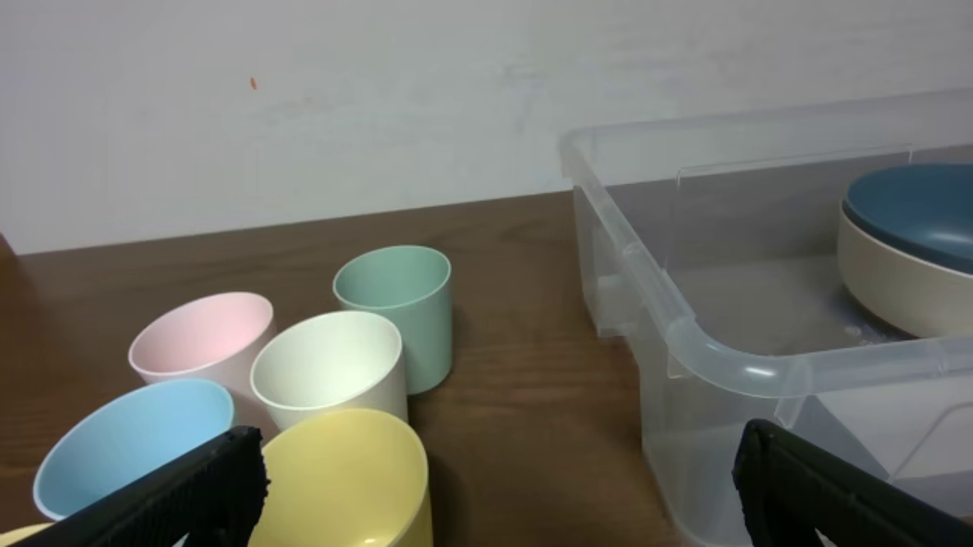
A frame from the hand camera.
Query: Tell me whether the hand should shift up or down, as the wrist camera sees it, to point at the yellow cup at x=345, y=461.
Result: down
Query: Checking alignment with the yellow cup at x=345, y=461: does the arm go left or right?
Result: left
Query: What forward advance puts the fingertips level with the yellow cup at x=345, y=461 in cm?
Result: 9.5 cm
